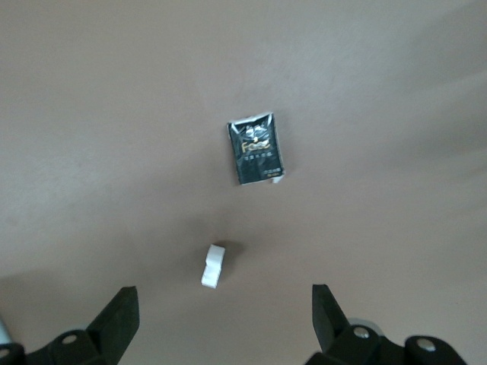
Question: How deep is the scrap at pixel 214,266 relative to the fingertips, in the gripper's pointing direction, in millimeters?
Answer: Approximately 180 mm

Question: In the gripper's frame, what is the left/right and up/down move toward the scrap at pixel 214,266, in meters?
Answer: Left 0.024 m and down 0.060 m

